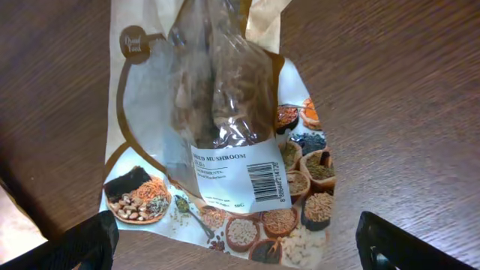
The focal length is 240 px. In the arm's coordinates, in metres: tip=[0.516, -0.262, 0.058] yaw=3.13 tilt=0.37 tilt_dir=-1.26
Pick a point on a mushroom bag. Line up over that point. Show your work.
Mushroom bag: pixel (224, 150)
Where the gripper would land: (244, 199)
Gap right in the picture ≈ -0.008 m
Gap up in the picture ≈ 0.026 m
Picture right, in the arm's axes = (cos(yaw), sin(yaw)) = (cos(3.13), sin(3.13)) = (-1.000, 0.012)
Picture up, in the arm's axes = (-sin(yaw), cos(yaw)) = (-0.012, -1.000)
Move = gap right · picture right + gap up · picture up = -0.008 · (-1.000, 0.012) + 0.026 · (-0.012, -1.000) = (0.008, -0.026) m
Target = tip + move = (0.516, -0.262) + (0.008, -0.026) = (0.524, -0.288) m
Distance to move = √(0.008² + (-0.026)²) = 0.027 m
Lined up before the move (within 0.02 m)? 0.027 ≥ 0.02, so no
